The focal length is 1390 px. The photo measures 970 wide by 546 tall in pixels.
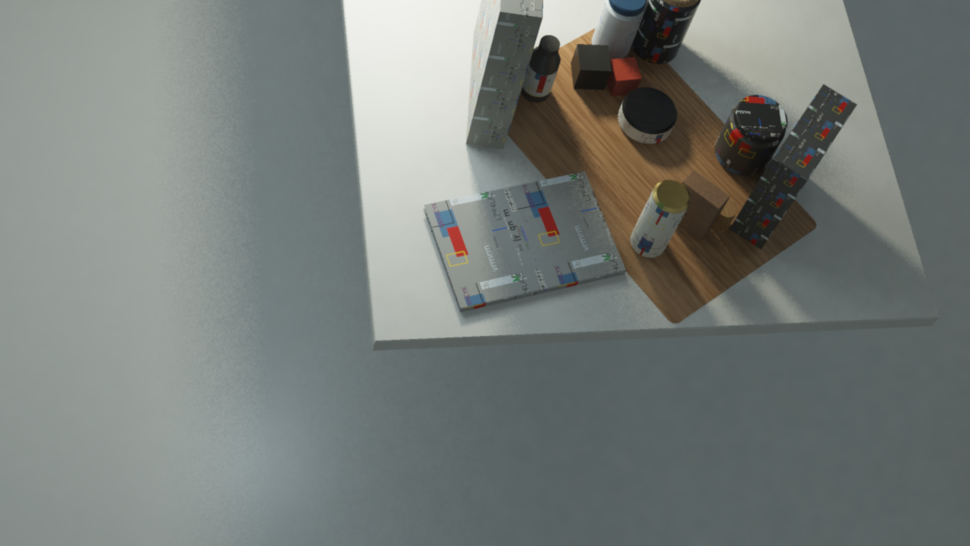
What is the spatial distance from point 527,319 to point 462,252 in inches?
5.15

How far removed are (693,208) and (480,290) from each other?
1.080ft

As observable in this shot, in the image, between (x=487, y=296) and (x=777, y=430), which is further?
(x=777, y=430)

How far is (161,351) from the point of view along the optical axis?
8.595ft

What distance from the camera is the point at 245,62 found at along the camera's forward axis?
9.721ft

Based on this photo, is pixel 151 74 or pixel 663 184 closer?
pixel 663 184

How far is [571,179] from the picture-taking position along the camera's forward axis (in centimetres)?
201.7

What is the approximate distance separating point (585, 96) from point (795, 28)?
1.289 feet

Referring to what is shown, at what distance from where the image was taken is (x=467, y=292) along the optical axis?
6.239ft

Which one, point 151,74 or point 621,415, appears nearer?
point 621,415

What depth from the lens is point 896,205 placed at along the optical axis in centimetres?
209.9

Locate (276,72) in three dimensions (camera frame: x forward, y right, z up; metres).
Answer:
(2.963, -0.446, 0.428)

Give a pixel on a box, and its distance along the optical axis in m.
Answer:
(793,165), 1.863 m

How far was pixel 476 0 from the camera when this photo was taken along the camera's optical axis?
7.095 feet

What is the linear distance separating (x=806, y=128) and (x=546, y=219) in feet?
1.250

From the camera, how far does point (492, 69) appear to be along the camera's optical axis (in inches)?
73.66

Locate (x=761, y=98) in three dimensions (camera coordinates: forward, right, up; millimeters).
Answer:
(2027, 404, 255)

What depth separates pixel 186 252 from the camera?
8.947 feet
